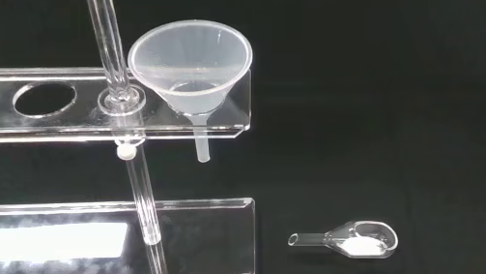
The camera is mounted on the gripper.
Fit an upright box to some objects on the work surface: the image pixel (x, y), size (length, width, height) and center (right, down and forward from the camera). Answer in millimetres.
clear glass scoop: [360, 239]; [106, 28, 21]; [98, 102, 572] mm

